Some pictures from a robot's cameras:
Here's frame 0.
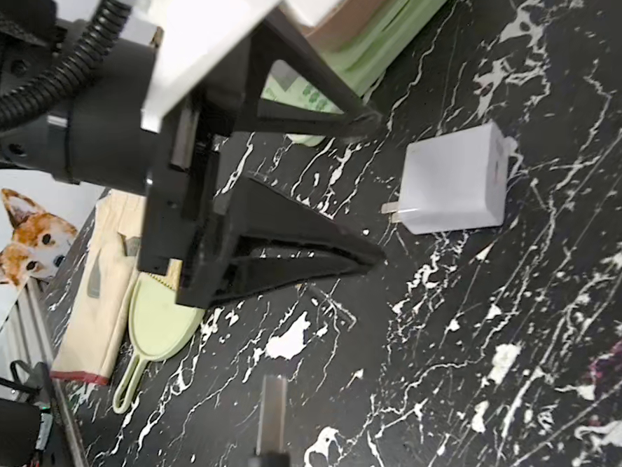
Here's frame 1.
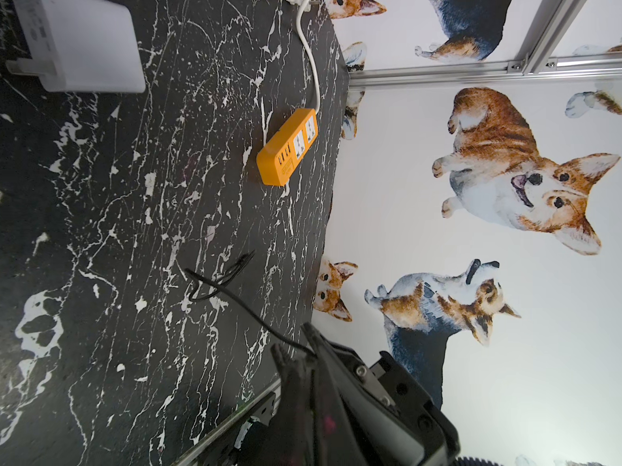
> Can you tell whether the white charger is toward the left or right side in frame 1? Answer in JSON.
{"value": "left"}
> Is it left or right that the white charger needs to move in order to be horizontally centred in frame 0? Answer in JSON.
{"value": "left"}
